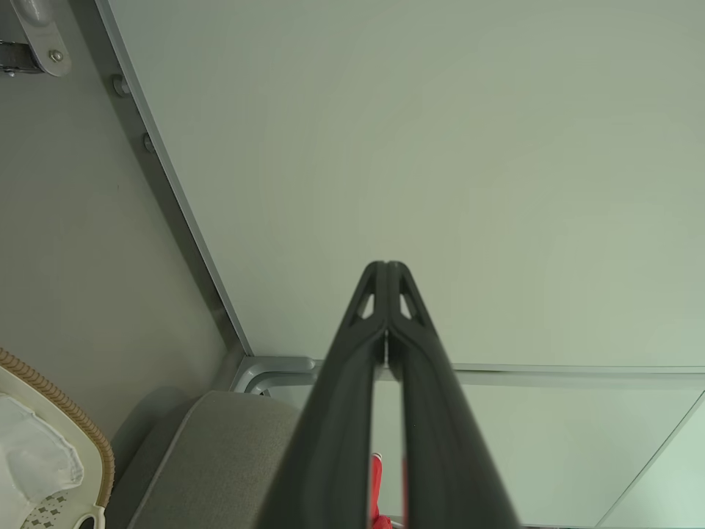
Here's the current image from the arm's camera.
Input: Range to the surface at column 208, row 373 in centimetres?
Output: 87.2cm.
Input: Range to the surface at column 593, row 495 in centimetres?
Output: 113.9cm.
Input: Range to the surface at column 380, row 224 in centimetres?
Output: 64.5cm.
